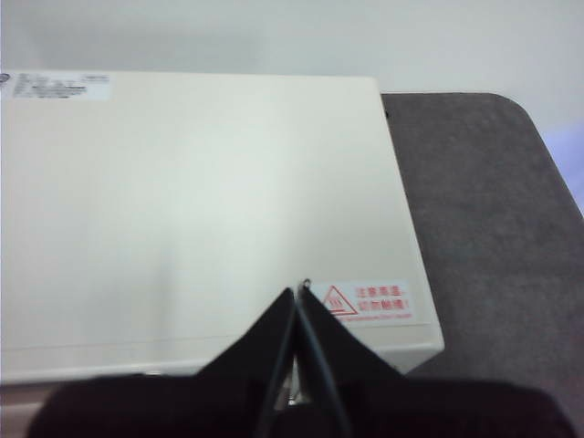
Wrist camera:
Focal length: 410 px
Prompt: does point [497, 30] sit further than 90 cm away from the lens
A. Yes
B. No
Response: B

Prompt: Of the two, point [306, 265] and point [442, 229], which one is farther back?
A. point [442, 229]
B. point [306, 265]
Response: A

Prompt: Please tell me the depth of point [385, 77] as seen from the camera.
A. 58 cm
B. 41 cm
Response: A

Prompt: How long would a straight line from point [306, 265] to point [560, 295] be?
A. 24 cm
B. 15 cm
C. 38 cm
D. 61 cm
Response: C

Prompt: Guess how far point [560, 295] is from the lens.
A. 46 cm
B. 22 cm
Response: A

